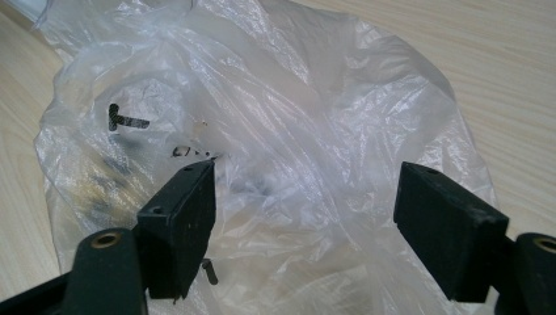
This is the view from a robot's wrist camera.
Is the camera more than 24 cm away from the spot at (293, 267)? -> no
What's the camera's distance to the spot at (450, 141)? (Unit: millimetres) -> about 159 mm
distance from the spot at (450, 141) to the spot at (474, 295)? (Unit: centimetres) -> about 11.0 cm
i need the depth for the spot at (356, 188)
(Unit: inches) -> about 6.9 in
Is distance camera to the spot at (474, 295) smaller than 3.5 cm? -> no
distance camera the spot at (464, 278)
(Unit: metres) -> about 0.069 m
